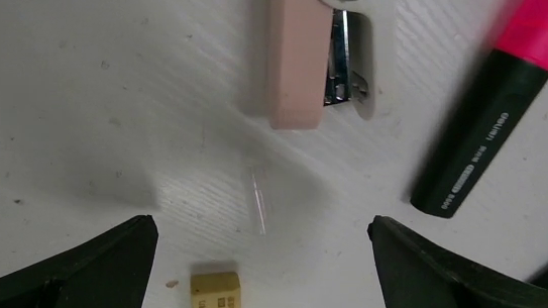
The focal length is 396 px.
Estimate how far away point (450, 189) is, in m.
0.172
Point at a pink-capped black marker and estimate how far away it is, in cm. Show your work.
Location: (502, 98)
Opposite edges: (476, 74), (528, 108)
Apparent size = √((528 - 476)² + (108 - 74)²) = 62 px
Actual size ≈ 2.5 cm
Distance from the camera = focal length · actual size / apparent size = 396 · 2.5 / 62 = 16.0 cm
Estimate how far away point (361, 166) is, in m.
0.171
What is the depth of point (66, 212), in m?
0.152
